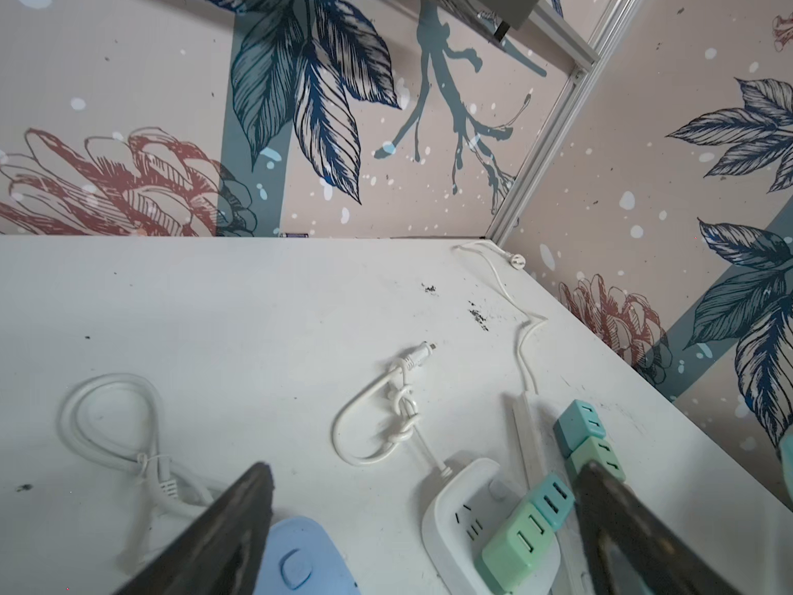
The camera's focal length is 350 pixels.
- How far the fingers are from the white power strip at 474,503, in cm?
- approx 23.8cm
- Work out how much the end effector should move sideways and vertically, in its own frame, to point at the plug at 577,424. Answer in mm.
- To line the gripper up with the plug at 577,424 in its own frame, it should move 167mm to the right and 205mm down.
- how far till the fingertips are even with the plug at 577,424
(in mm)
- Roughly 200mm.
